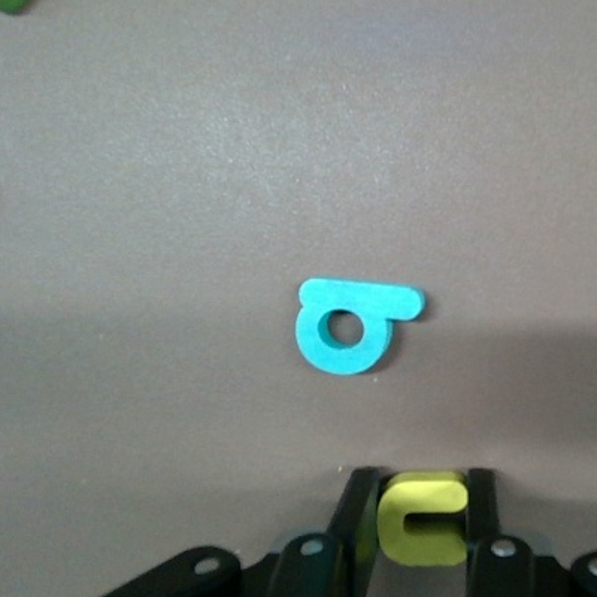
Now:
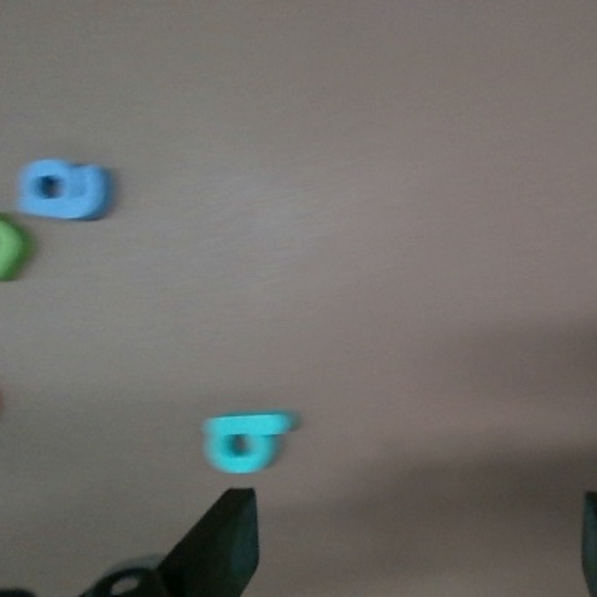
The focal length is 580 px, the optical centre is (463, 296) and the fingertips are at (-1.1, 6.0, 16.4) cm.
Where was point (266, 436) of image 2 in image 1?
[387, 320]
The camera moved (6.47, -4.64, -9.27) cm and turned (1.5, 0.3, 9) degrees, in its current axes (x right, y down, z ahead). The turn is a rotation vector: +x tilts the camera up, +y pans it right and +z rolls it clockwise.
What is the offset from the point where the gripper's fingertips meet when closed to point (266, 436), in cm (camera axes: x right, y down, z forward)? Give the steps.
In image 1: (387, 320)
Lens distortion: small
With the camera's turn undone = (387, 320) rotated by (-1.5, -0.3, -9) degrees = (390, 347)
Parallax in x = 390 - 266 = 124 px
Pixels from centre = 390 - 463 = -73 px
Depth = (focal length × move right - pixels from centre × move ahead) / parallax = (580 × 6.47 - (-73) × (-9.27)) / 124 = (3752.6 - 676.71) / 124 = 3075.89 / 124 = 24.8 cm
Right of the camera = (x - centre x) × depth / focal length = (266 - 463) × 24.8 / 580 = -8.4 cm
Down from the camera = (y - centre y) × depth / focal length = (436 - 296) × 24.8 / 580 = 6.0 cm
From the fingertips = (right, down, depth) - fingertips = (-8.4, 6.0, 24.8) - (-1.1, 6.0, 16.4) = (-7.3, 0.0, 8.4) cm
Is that point where the fingertips would close? no
